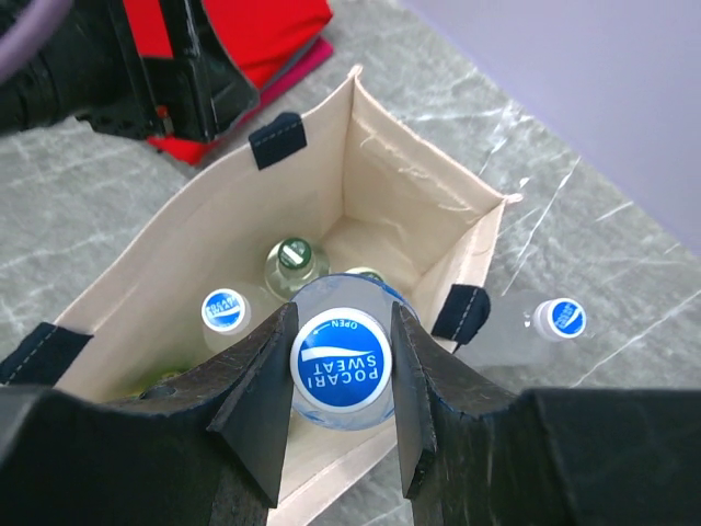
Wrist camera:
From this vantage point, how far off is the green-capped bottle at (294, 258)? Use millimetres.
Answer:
348 millimetres
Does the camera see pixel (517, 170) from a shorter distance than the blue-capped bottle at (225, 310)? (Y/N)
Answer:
N
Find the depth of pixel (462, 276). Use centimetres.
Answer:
27.9 centimetres
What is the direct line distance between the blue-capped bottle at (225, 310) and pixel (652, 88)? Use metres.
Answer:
0.503 metres
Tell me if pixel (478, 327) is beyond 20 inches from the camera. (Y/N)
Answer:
N
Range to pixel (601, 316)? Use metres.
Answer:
0.535 metres
